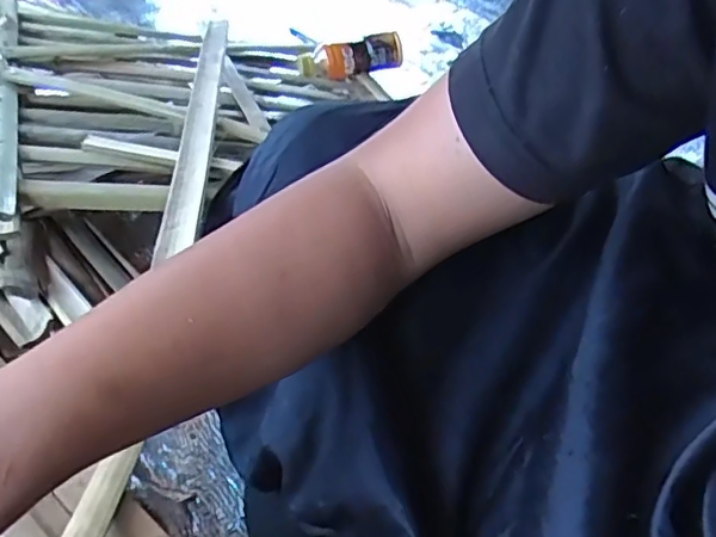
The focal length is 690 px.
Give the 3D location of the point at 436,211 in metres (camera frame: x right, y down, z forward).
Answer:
(0.039, -0.028, 0.341)

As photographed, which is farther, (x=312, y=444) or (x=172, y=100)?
(x=172, y=100)

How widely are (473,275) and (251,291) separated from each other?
0.563 feet

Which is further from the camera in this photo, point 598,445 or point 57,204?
point 57,204

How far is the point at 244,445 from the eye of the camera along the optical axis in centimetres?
43.8

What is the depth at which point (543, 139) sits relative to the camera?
0.974 ft

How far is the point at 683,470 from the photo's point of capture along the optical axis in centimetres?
30.3

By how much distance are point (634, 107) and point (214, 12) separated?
1051 mm

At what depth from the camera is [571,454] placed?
1.009 feet

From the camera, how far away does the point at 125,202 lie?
21.87 inches

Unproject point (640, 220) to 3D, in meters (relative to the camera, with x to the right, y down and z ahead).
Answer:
(0.167, -0.029, 0.407)

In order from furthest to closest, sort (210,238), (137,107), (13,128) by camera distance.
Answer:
1. (137,107)
2. (13,128)
3. (210,238)

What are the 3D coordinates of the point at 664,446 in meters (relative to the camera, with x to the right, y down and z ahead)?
(0.148, 0.086, 0.332)

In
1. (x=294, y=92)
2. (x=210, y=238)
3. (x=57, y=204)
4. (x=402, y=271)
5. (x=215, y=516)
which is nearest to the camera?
(x=210, y=238)

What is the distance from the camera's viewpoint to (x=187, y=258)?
327 millimetres

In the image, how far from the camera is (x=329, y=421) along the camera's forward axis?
38.9 cm

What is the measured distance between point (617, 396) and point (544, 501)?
0.064 m

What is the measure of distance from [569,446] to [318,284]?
0.138m

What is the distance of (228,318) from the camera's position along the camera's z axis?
310mm

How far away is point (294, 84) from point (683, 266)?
2.067ft

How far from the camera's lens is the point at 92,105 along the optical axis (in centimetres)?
67.0

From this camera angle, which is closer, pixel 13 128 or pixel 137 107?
pixel 13 128

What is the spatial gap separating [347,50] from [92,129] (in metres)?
0.413
